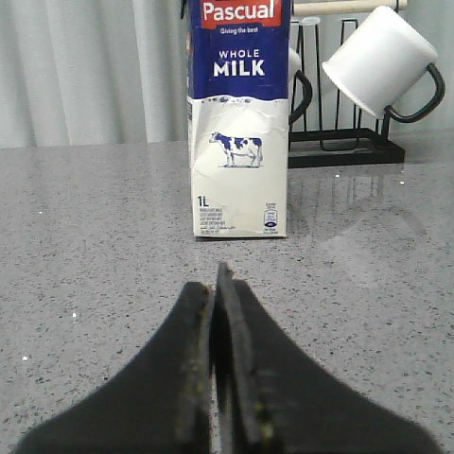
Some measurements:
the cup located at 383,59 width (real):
0.118 metres
